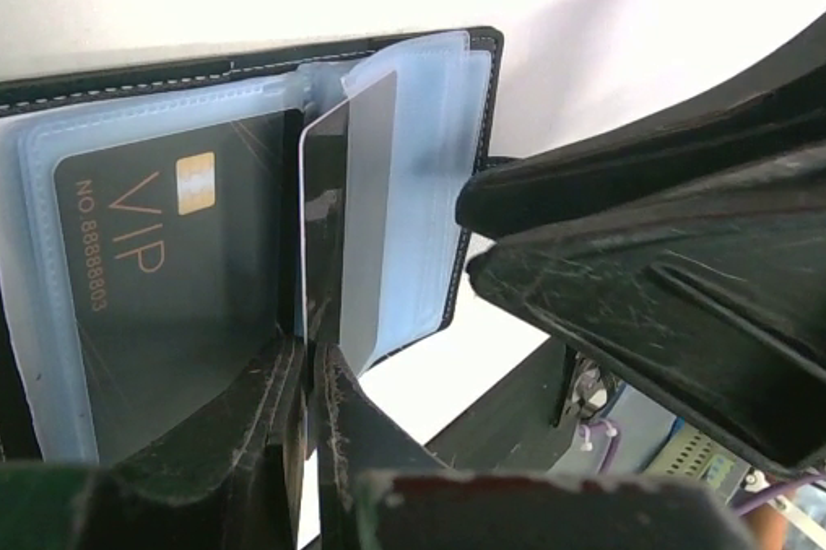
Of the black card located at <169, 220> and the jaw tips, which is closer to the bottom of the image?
the jaw tips
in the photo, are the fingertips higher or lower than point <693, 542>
higher
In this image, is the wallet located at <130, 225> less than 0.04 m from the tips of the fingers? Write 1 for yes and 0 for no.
0
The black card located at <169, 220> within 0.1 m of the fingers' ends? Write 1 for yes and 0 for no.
1
